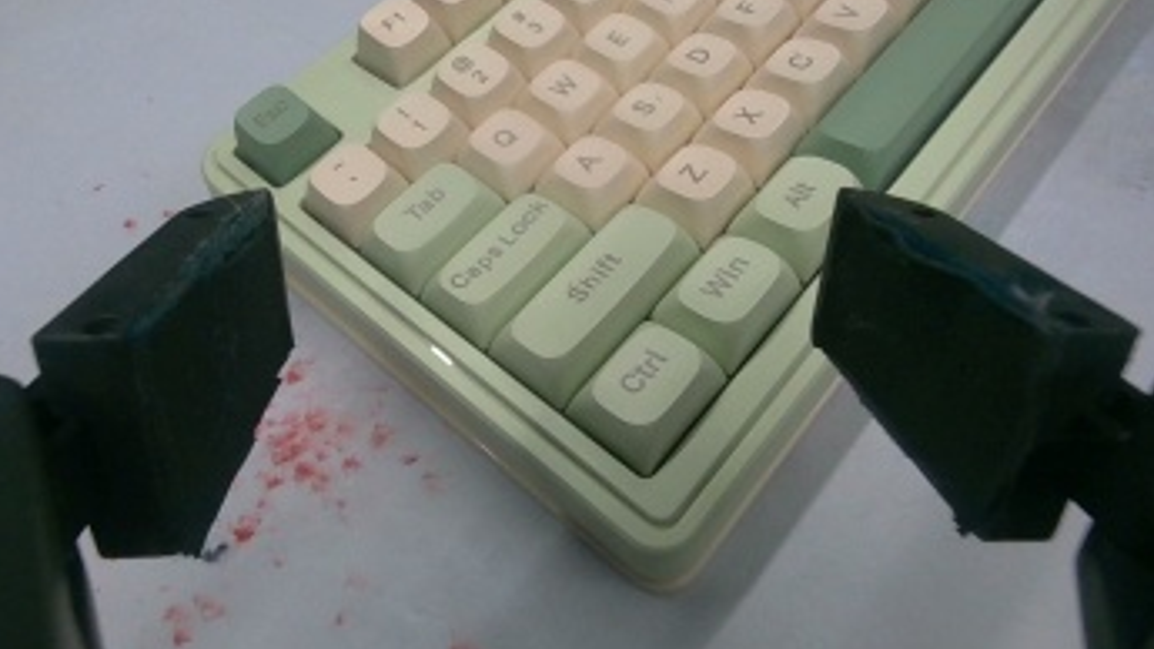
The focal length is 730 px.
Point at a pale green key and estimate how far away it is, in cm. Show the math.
Position in the image: (653, 386)
Endpoints: (607, 443), (690, 343)
Apparent span = √((690 − 607)² + (443 − 343)²) = 130 px
Actual span ≈ 2.2 cm
Distance = focal length × actual span / apparent span = 730 × 2.2 / 130 = 12.4 cm
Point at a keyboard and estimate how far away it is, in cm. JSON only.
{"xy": [690, 51], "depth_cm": 16.0}
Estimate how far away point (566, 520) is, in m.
0.131
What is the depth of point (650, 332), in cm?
12.5
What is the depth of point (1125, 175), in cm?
15.6
